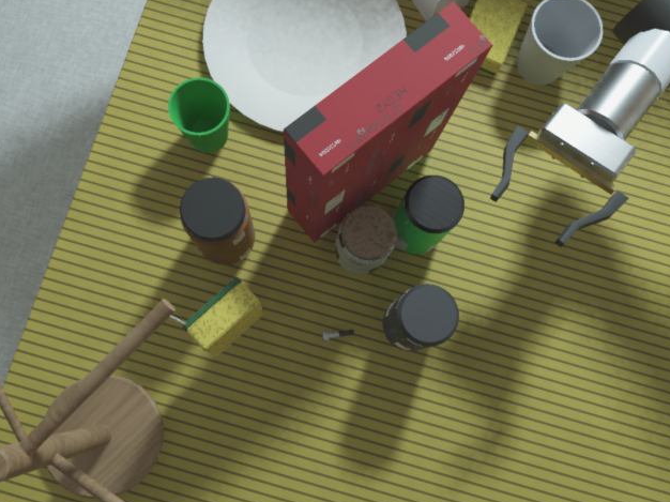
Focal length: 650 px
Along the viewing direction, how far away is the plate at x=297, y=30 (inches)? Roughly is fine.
~34 in.
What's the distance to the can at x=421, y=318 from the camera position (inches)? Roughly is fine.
~27 in.
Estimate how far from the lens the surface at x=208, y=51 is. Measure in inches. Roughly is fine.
~33 in.
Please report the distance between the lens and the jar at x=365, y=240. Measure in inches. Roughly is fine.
~28 in.
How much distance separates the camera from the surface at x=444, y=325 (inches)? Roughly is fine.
~27 in.
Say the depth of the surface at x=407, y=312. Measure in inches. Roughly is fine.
~27 in.
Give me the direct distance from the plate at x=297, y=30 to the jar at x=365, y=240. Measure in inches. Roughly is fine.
~13 in.
